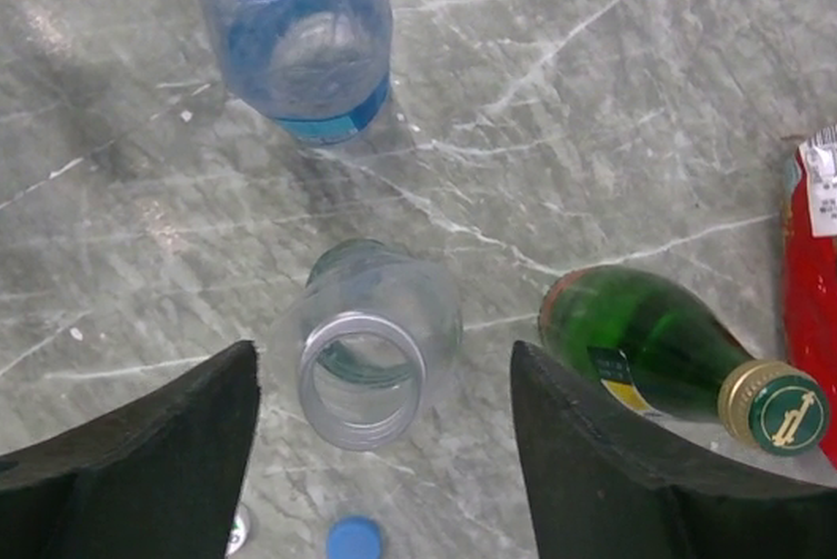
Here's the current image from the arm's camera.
(1) How far off is the green bottle at (630, 330) from whoever took this picture? Round it.
Solution: 25cm
(2) Determine if the blue cap at (355, 536) is positioned left of the end effector.
Solution: Yes
(3) distance left right from fingers to the green-rimmed cap at (774, 406)? Round it.
Solution: Right 12cm
(4) How far is the blue cap at (355, 536) beyond where the jaws currently end, along the gripper axis? Round it.
Solution: 4cm
(5) How far should the hand move laterally to line up with the green bottle at (630, 330)? Round it.
Solution: Right 10cm
(6) Along the gripper's forward direction, how far do the fingertips have left to the blue-labelled bottle at (295, 7)? Round it.
Solution: 8cm
